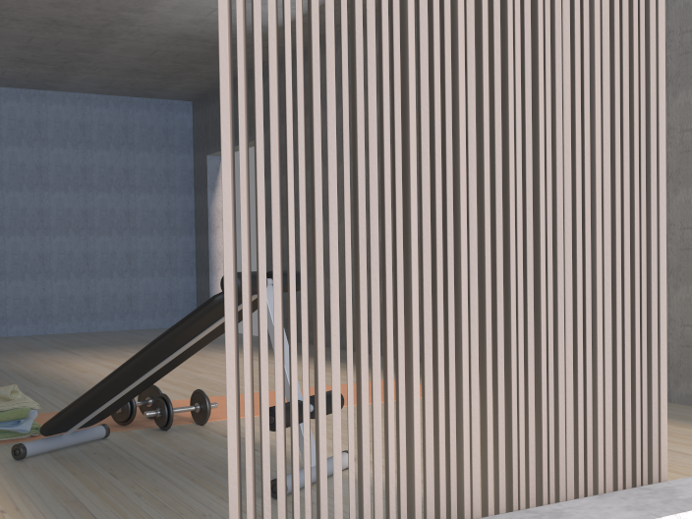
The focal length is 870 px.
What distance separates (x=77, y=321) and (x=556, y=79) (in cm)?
891

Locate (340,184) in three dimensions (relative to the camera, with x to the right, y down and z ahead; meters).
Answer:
(-0.05, -0.65, 7.60)

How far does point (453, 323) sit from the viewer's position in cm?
173

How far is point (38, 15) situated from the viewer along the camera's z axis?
6.90 meters

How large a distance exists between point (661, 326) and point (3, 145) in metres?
8.92

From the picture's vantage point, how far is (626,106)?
6.50 ft

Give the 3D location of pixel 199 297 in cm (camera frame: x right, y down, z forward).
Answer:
(-181, 46, 1064)

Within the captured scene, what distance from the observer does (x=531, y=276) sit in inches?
72.4

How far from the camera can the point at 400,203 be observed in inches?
65.9

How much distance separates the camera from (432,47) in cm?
173

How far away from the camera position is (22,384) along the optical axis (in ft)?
18.6

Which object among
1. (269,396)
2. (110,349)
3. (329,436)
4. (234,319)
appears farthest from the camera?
(110,349)

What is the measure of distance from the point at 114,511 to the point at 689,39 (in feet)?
11.8

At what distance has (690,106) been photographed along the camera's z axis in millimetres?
4517

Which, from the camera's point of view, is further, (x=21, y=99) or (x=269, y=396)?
(x=21, y=99)

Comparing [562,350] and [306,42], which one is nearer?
[562,350]

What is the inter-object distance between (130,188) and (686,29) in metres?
7.21

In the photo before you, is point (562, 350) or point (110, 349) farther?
point (110, 349)

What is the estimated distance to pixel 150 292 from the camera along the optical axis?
10426 millimetres

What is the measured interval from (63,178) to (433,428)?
351 inches

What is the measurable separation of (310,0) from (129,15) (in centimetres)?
581

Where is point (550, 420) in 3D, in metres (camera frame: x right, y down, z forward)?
(0.44, 0.34, 1.87)

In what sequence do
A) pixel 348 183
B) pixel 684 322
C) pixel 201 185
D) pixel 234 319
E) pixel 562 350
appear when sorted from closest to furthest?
pixel 234 319 < pixel 348 183 < pixel 562 350 < pixel 684 322 < pixel 201 185
